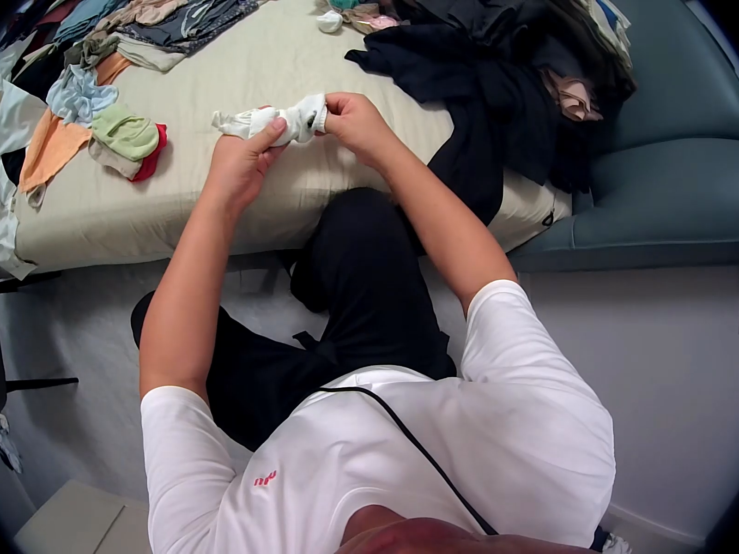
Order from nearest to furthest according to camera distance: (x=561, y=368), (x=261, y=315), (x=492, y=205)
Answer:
1. (x=561, y=368)
2. (x=492, y=205)
3. (x=261, y=315)

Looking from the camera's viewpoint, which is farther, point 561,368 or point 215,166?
point 215,166

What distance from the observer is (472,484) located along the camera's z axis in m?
0.159

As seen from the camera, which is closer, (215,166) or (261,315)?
(215,166)

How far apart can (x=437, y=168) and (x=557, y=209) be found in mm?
356

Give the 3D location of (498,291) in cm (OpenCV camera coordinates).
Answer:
(16.3, 1.8, 33.2)

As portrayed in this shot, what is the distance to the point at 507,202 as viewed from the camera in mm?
535

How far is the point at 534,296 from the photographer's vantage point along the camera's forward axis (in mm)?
953

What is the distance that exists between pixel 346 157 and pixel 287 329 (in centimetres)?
60.7

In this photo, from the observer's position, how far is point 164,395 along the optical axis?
0.745ft

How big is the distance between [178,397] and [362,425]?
20.3cm

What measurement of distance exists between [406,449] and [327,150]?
42.1cm

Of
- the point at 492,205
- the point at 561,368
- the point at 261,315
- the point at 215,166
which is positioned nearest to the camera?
the point at 561,368

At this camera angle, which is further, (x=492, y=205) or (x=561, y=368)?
(x=492, y=205)

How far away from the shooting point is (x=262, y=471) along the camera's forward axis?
0.709 ft

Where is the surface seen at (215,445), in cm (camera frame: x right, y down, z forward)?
(-16.0, 17.7, 22.8)

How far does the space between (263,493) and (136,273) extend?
82.0 cm

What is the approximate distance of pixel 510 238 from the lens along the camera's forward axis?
26.97 inches

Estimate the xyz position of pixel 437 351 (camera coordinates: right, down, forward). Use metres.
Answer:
(0.126, 0.137, 0.500)

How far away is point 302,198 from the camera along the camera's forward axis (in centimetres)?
43.4

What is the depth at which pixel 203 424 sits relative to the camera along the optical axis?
23.6 cm

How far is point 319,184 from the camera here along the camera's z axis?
42.4 centimetres

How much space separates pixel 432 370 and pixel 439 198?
30.5 centimetres
